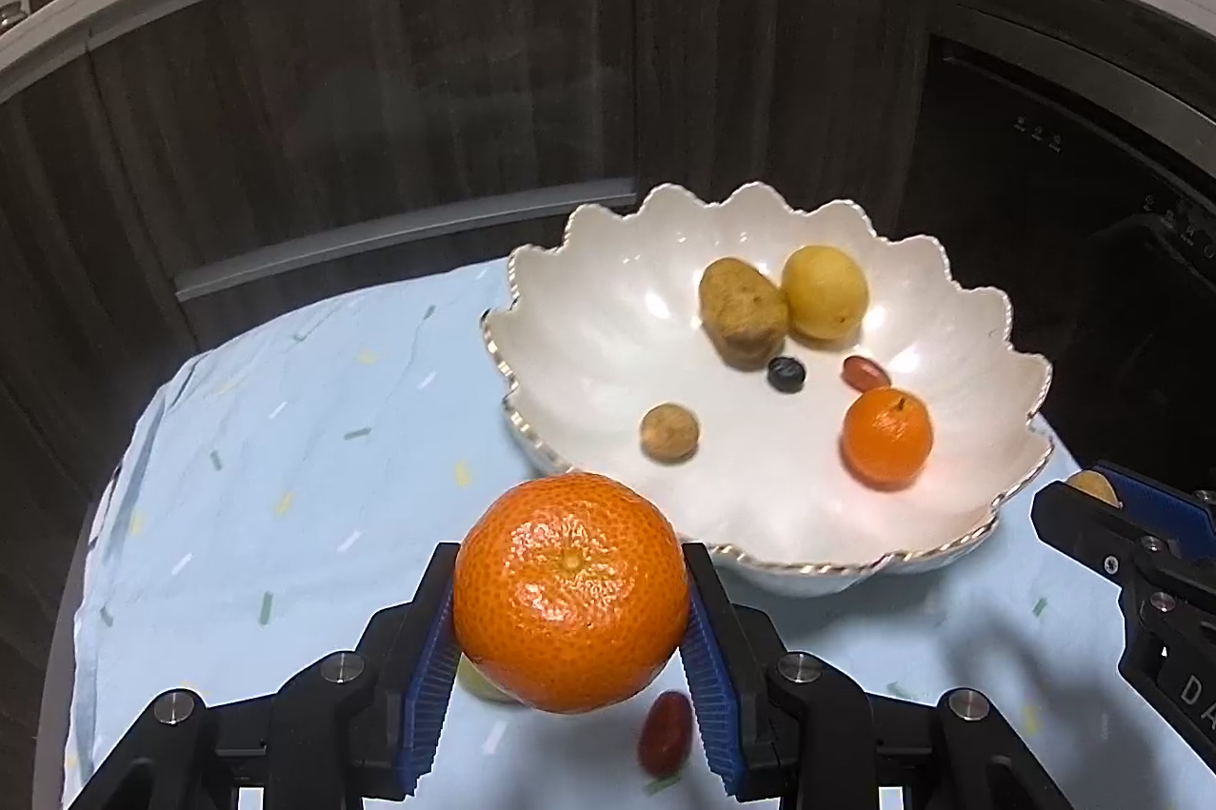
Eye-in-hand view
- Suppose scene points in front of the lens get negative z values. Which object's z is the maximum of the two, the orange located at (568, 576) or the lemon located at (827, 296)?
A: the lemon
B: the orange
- B
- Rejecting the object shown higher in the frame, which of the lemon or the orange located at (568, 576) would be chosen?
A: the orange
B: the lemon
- A
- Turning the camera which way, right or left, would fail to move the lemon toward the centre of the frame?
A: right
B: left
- B
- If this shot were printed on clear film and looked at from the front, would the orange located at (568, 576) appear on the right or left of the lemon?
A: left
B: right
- A
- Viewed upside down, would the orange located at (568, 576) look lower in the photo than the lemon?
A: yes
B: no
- B
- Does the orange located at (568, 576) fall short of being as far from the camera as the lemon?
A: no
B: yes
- B
